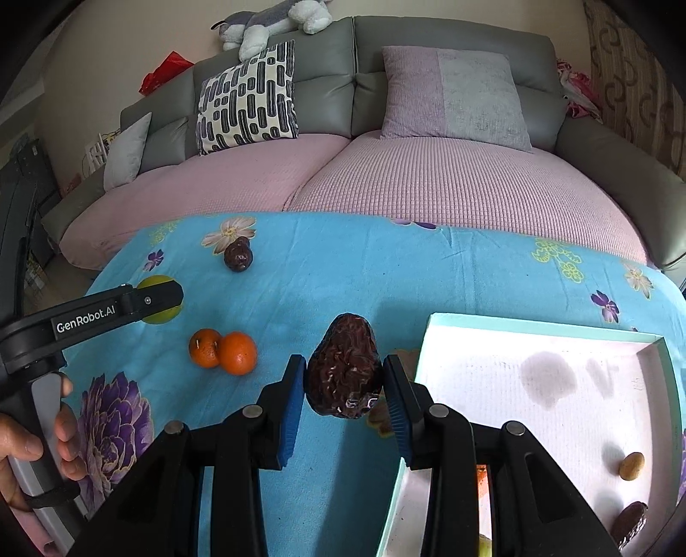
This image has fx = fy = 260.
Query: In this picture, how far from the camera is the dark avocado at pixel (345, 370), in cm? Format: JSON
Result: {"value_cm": 11.1}
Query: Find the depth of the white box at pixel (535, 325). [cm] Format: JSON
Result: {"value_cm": 16.2}
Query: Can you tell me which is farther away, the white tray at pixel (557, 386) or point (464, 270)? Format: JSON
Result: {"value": "point (464, 270)"}
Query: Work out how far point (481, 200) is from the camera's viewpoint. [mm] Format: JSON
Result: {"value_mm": 340}
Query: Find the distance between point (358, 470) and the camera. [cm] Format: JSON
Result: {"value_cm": 14.4}
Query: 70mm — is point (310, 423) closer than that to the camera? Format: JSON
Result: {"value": false}
